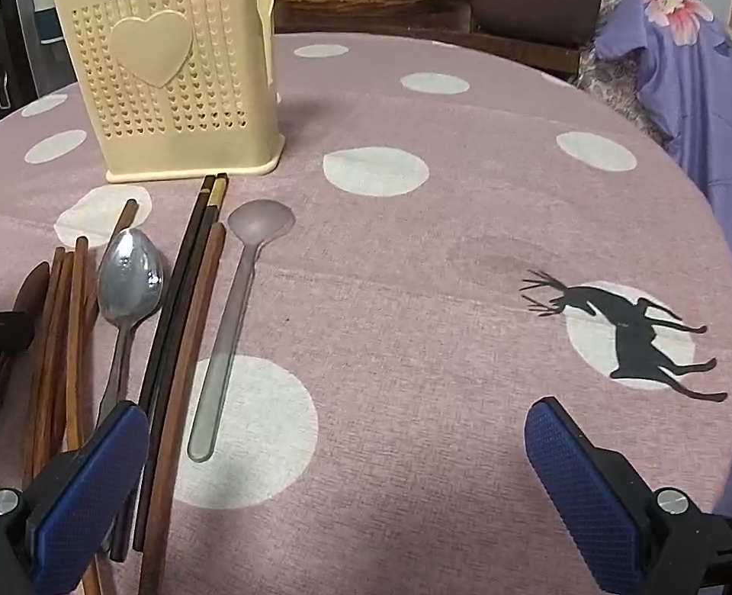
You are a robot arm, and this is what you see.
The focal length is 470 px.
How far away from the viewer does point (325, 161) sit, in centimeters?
Approx. 31.3 centimeters.
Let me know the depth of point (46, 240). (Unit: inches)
Approx. 10.0 inches.
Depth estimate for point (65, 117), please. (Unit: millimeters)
Approx. 425 millimeters.
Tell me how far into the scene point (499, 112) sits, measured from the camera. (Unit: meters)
Approx. 0.386 meters.
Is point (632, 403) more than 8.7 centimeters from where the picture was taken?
Yes.
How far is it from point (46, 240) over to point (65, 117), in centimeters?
Approx. 27.3 centimeters.
